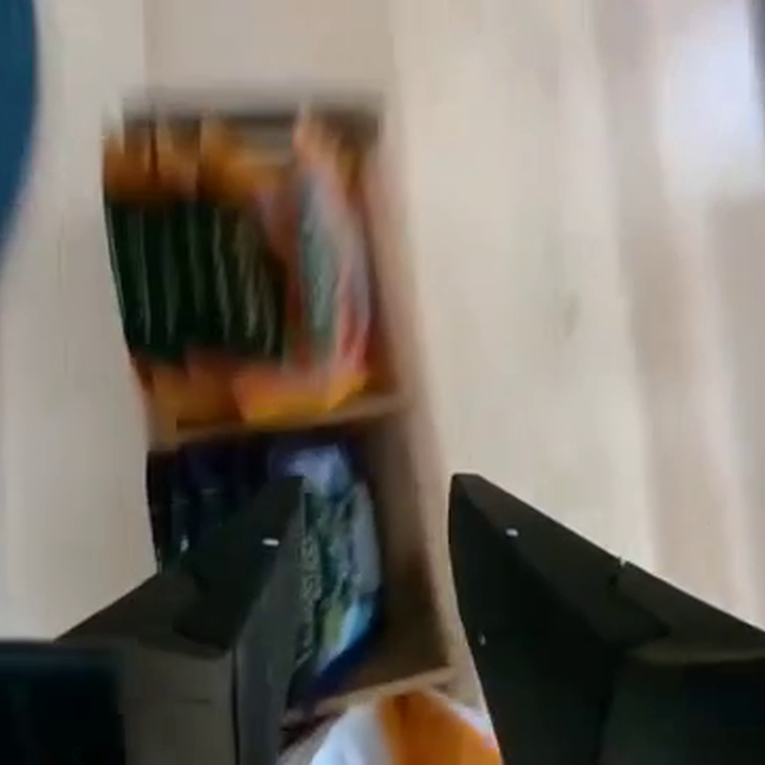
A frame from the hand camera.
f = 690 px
(1) how far is the dark packets at pixel (324, 532) away from the gripper tips
A rough figure will do.
Solution: 73 mm.
(2) What's the left-right separation from the fingertips to the orange packets at pixel (239, 266)? A rough figure will do.
Solution: Left by 29 mm.
(3) how much further forward from the gripper tips to the orange packets at pixel (239, 266)
A rough figure will do.
Solution: 65 mm.
(4) How much up or down, in tool terms, separates the jaws' aim from the orange packets at pixel (239, 266)? A rough figure will do.
Solution: Up by 27 mm.
